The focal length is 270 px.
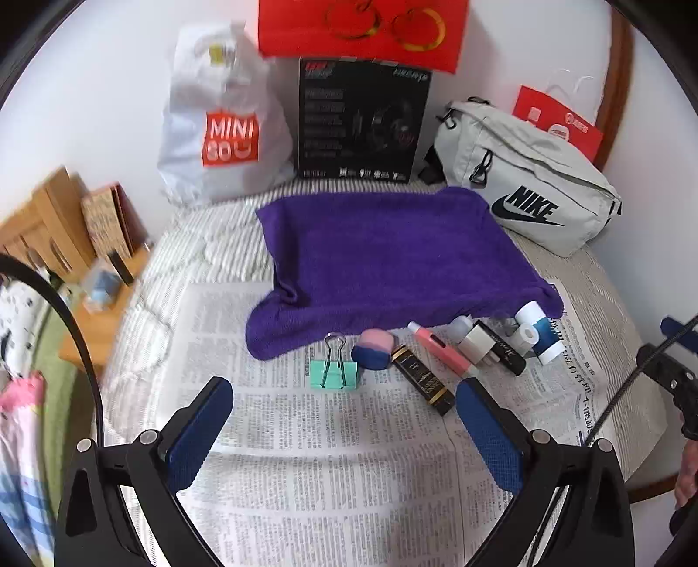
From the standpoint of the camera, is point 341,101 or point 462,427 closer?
point 462,427

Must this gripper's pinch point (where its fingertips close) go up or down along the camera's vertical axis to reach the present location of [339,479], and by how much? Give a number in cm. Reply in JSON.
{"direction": "down", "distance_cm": 10.5}

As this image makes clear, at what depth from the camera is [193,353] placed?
0.782 feet

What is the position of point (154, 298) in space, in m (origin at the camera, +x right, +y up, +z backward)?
(-0.243, 0.005, -0.280)

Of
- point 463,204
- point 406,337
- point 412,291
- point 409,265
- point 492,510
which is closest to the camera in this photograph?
point 492,510

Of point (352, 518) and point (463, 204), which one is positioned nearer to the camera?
point (352, 518)

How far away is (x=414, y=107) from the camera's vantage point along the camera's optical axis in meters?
0.346

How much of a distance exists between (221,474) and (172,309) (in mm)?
197

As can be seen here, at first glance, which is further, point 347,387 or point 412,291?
point 412,291

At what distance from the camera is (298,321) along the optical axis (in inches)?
9.25

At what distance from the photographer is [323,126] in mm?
373

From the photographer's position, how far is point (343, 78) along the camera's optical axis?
305 millimetres

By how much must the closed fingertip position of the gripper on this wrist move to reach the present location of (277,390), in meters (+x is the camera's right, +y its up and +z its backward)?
(-0.060, -0.044, -0.097)

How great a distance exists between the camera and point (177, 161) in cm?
32.1

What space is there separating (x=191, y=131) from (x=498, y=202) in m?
0.508

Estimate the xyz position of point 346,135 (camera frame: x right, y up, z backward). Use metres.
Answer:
(0.003, 0.282, -0.390)

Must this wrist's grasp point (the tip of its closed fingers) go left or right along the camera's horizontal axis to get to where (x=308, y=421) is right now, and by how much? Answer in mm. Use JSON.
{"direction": "left", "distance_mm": 31}

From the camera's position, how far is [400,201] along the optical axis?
0.382 metres

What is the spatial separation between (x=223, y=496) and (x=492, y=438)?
206 mm

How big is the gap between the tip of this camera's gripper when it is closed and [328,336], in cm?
13.1

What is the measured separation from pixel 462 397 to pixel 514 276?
300 millimetres

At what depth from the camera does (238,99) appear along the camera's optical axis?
245mm

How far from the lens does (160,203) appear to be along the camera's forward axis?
53.1 cm

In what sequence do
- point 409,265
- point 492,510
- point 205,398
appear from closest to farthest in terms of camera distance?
point 205,398, point 492,510, point 409,265

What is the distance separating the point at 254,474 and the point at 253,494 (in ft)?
0.059

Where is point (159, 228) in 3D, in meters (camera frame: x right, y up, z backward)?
(-0.507, 0.202, -0.585)

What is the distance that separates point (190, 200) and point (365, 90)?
0.340 metres
